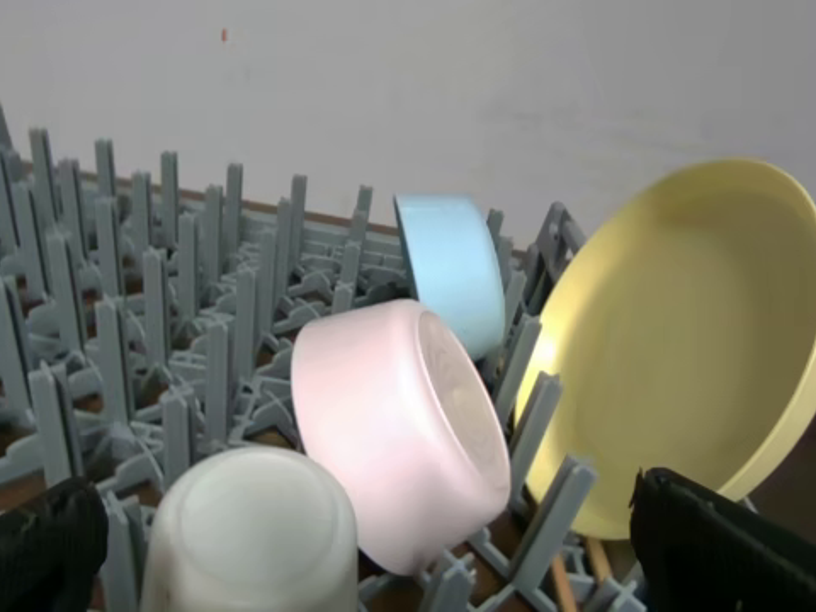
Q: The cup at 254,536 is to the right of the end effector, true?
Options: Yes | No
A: No
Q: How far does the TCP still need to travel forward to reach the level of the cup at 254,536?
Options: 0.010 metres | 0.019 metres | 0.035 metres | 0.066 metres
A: 0.035 metres
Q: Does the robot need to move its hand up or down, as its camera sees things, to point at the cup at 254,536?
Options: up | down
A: down
